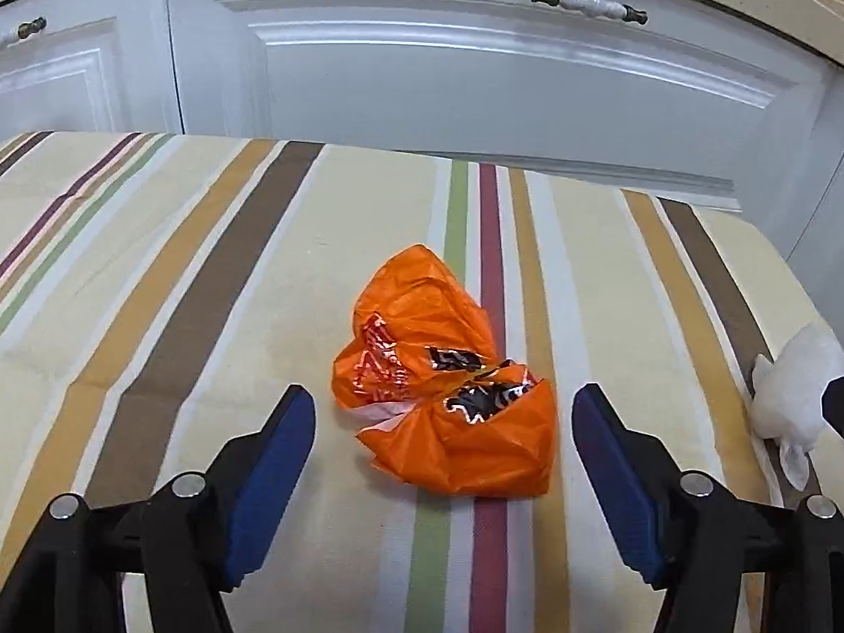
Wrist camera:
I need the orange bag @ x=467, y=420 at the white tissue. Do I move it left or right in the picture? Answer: right
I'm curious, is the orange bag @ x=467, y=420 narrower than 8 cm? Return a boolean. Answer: true
